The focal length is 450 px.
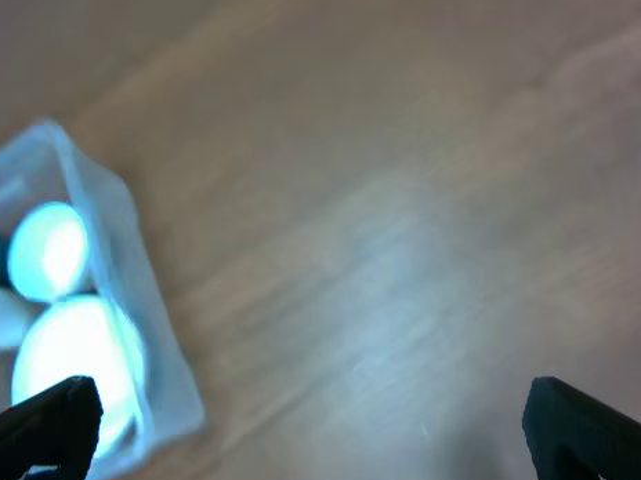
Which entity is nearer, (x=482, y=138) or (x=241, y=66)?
(x=482, y=138)

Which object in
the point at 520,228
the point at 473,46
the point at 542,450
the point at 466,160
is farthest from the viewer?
the point at 473,46

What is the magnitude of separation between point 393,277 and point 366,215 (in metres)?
0.078

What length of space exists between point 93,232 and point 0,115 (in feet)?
1.122

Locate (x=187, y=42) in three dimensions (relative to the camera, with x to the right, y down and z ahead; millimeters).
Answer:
(-202, -300, 667)

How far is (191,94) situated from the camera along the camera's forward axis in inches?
25.18

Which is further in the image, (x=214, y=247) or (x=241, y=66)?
(x=241, y=66)

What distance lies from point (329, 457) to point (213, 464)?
133 mm

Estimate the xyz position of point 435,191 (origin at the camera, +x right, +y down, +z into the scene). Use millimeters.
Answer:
(127, -54, 499)

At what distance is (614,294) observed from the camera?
0.423 metres

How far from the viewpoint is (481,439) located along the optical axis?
42.2cm

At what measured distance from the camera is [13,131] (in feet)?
2.186

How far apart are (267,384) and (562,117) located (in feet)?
1.405

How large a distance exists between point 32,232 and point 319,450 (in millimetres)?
447

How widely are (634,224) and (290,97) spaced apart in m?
0.411

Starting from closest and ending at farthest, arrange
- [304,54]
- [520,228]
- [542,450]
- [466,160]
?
[542,450]
[520,228]
[466,160]
[304,54]

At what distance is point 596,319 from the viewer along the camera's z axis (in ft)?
1.384

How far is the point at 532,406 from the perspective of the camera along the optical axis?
3.74 inches

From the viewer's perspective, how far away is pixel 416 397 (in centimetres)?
44.7

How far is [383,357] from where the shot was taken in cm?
46.7

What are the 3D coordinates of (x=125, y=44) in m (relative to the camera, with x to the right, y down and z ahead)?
(-0.282, -0.282, 0.633)

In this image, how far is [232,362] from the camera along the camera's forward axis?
512mm

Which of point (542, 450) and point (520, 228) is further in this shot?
point (520, 228)
